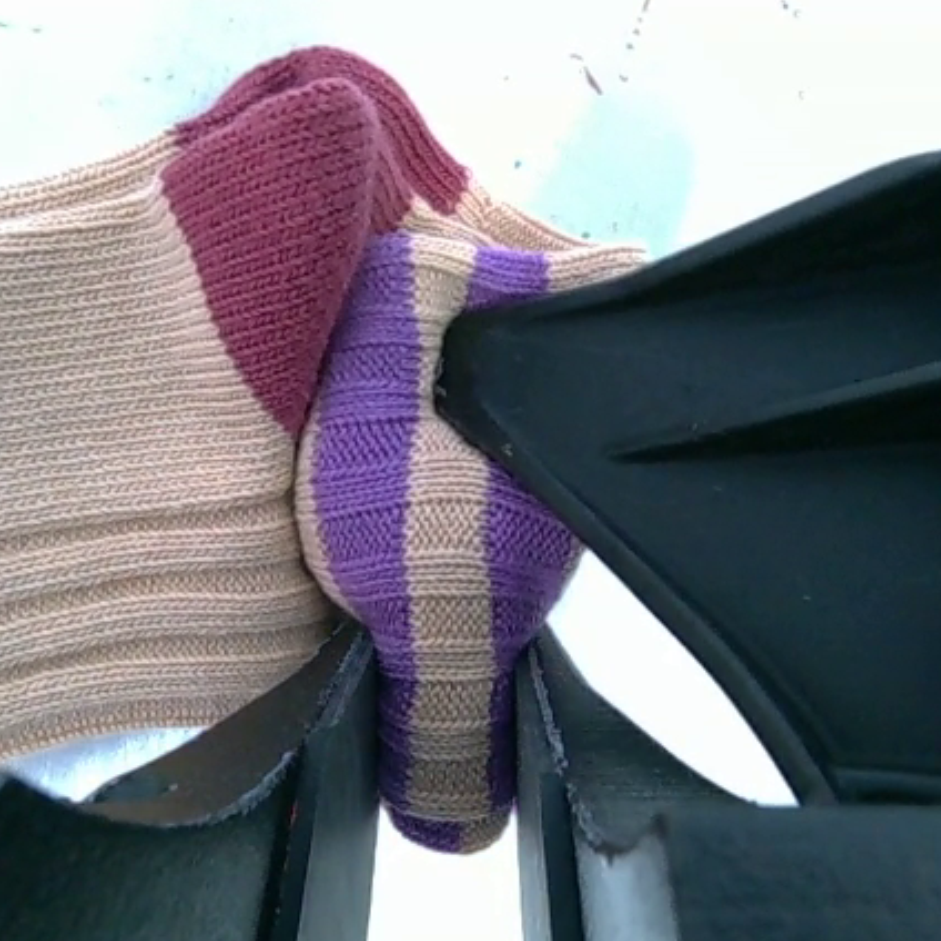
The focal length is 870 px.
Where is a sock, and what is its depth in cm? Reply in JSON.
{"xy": [49, 378], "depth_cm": 11.2}
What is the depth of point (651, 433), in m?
0.104
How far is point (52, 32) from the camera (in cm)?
11.1
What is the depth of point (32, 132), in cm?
11.2
